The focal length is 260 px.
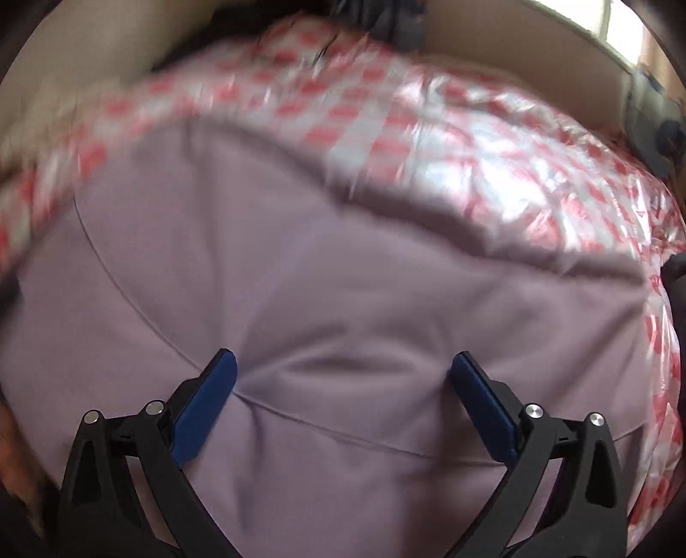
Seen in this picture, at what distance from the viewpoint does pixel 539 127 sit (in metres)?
0.450

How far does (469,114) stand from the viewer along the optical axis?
0.447 m

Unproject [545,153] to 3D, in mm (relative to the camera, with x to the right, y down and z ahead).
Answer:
(430, -265, 386)

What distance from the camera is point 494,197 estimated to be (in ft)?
0.925

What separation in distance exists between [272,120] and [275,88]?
175 mm

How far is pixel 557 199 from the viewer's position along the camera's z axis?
29.6cm

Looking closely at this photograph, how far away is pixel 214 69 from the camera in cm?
45.5

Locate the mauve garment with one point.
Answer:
[300,265]

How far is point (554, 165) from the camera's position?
359 millimetres

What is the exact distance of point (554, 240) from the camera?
24.8 cm

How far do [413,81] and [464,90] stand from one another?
0.131m

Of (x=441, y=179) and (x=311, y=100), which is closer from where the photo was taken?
(x=441, y=179)

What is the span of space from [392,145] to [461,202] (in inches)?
5.91

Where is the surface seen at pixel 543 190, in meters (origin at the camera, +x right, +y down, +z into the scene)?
(0.312, -0.137, 0.304)

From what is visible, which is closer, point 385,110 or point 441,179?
point 441,179

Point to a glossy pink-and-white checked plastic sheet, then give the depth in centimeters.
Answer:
(493, 141), 38.0 centimeters

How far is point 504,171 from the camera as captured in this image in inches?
12.53

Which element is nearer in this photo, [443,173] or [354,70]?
[443,173]

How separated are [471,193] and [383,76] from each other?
0.471m
